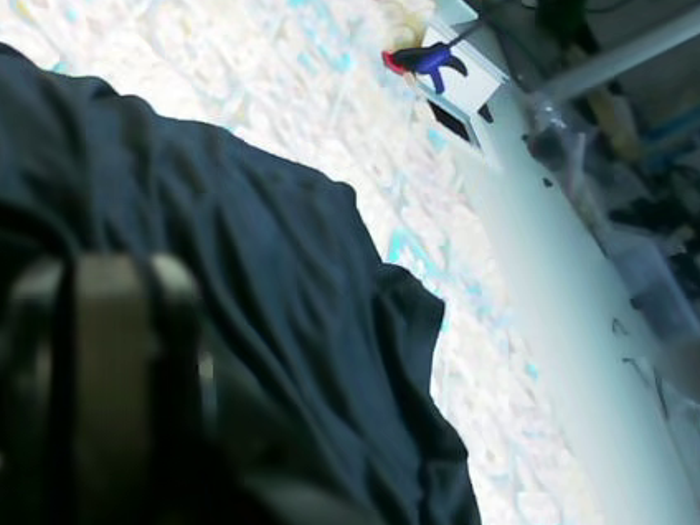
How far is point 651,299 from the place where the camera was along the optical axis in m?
1.52

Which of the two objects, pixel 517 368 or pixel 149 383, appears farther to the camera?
pixel 517 368

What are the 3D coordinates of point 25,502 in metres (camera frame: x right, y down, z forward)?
(-0.033, 0.025, 0.086)

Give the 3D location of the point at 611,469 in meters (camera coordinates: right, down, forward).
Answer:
(0.251, 0.210, 0.978)

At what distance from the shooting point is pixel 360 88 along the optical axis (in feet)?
2.98

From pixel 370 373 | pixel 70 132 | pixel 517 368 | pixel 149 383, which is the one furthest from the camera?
pixel 517 368

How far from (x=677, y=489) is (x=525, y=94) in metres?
0.68

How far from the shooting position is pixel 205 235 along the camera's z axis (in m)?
0.47

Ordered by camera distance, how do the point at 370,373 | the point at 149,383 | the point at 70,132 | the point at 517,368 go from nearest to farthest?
the point at 149,383
the point at 70,132
the point at 370,373
the point at 517,368

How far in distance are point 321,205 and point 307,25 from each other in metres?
0.32

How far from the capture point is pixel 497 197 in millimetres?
1134

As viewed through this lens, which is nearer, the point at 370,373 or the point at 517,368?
the point at 370,373

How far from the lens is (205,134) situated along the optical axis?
557mm

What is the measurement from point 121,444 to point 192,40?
1.908 feet

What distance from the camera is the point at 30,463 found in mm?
86

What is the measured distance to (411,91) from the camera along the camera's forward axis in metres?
1.05

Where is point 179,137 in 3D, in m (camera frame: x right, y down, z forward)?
(-0.097, -0.071, 0.514)

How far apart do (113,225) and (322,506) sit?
1.151 ft

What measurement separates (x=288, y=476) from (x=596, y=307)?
1253 mm

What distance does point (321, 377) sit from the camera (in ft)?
1.70

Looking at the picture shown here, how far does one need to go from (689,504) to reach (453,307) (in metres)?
0.51

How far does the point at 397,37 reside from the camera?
1.06 metres
